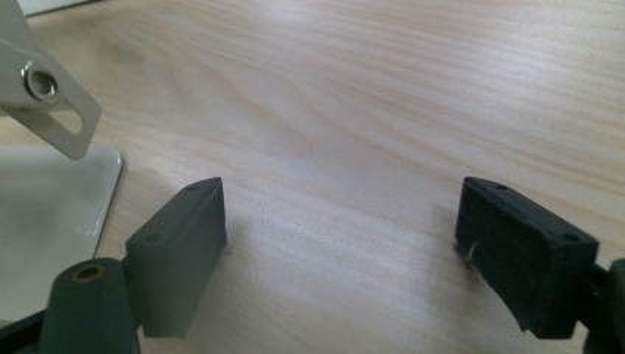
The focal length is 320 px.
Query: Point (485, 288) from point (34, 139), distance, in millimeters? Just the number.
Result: 174
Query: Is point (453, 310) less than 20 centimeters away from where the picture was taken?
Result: Yep.
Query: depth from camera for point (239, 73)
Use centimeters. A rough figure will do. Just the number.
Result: 14
